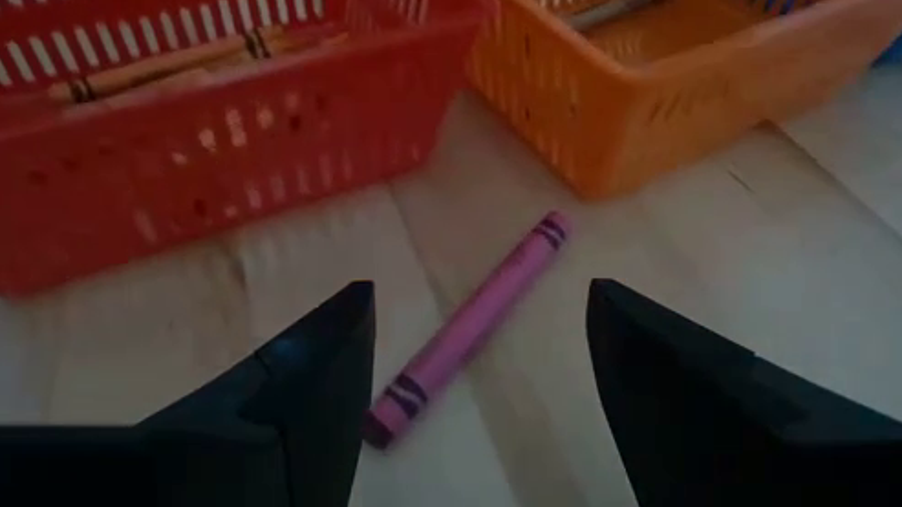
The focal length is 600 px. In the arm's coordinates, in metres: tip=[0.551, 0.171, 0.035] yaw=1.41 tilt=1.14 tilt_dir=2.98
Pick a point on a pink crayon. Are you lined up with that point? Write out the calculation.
Pink crayon: at (440, 361)
Spot straight below the gripper: (473, 400)
Error right in the picture: about -0.007 m
Error up in the picture: about 0.008 m
Picture right, in the arm's axes = (cos(yaw), sin(yaw)) = (cos(1.41), sin(1.41)) = (0.160, 0.987)
Picture up, in the arm's axes = (-sin(yaw), cos(yaw)) = (-0.987, 0.160)
Move = error right * picture right + error up * picture up = -0.007 * (0.160, 0.987) + 0.008 * (-0.987, 0.160) = (-0.009, -0.006) m
Target = tip + move = (0.551, 0.171) + (-0.009, -0.006) = (0.542, 0.165) m
Distance to move = sqrt((-0.009)^2 + (-0.006)^2) = 0.011 m
Lined up (within 0.02 m)? 0.011 < 0.02, so yes
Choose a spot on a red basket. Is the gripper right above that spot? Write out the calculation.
Red basket: at (4, 2)
Spot straight below the gripper: (473, 400)
Error right in the picture: about -0.145 m
Error up in the picture: about 0.113 m
Picture right, in the arm's axes = (cos(yaw), sin(yaw)) = (cos(1.41), sin(1.41)) = (0.160, 0.987)
Picture up, in the arm's axes = (-sin(yaw), cos(yaw)) = (-0.987, 0.160)
Move = error right * picture right + error up * picture up = -0.145 * (0.160, 0.987) + 0.113 * (-0.987, 0.160) = (-0.135, -0.125) m
Target = tip + move = (0.551, 0.171) + (-0.135, -0.125) = (0.416, 0.046) m
Distance to move = sqrt((-0.135)^2 + (-0.125)^2) = 0.184 m
Lined up (within 0.02 m)? 0.184 >= 0.02, so no
